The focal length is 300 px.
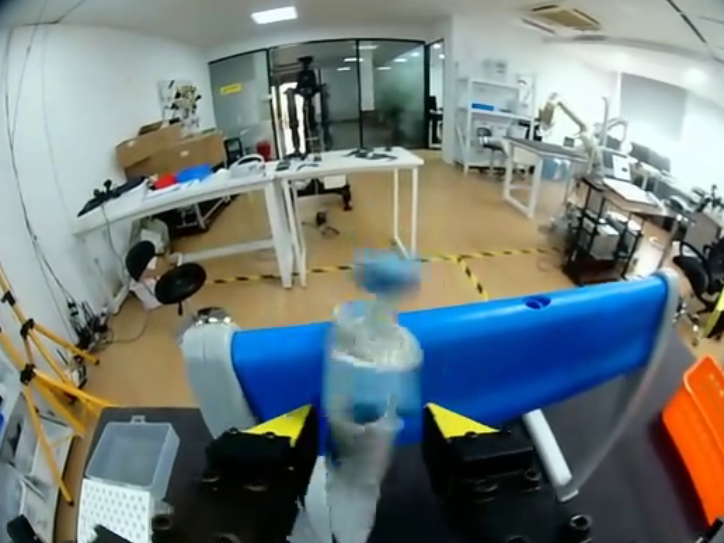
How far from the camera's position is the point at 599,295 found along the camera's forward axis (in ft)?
0.395

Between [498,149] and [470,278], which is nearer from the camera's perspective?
[470,278]

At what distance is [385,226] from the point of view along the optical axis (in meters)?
2.552

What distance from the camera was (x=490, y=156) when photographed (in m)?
3.917

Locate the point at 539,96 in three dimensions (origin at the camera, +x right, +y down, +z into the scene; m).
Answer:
(2.848, -2.955, 3.615)

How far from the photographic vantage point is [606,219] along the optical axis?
2001 millimetres

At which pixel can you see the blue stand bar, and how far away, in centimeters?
(535, 352), 11.8 centimeters

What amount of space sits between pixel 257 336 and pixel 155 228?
2.905 metres

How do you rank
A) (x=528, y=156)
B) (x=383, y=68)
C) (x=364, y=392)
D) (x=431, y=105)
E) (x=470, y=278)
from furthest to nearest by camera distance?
(x=431, y=105) > (x=383, y=68) > (x=528, y=156) > (x=470, y=278) > (x=364, y=392)

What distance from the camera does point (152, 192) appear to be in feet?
4.783

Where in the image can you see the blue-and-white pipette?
(369, 410)

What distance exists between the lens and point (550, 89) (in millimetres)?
3530

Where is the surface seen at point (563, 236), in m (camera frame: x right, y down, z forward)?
(1.843, -0.362, 2.282)

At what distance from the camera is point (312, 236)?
2478mm

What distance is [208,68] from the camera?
4.034 metres

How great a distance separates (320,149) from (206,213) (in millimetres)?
1339

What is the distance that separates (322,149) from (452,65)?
2683 mm

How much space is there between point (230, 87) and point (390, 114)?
9.989 feet

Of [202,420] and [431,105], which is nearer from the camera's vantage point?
[202,420]
